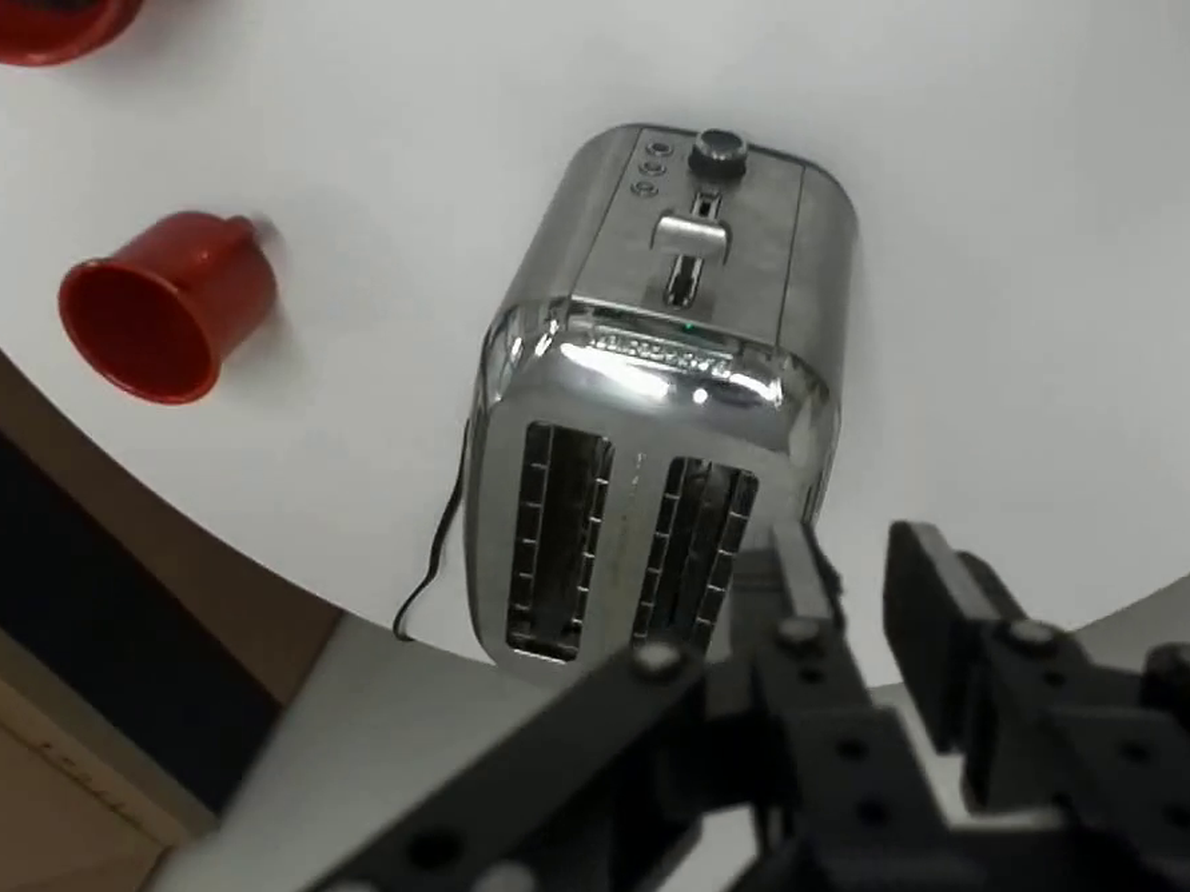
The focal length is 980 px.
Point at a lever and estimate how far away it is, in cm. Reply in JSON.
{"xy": [689, 238], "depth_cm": 39.3}
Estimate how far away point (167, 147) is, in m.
0.553
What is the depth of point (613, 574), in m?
0.410
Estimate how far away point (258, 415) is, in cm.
66.8
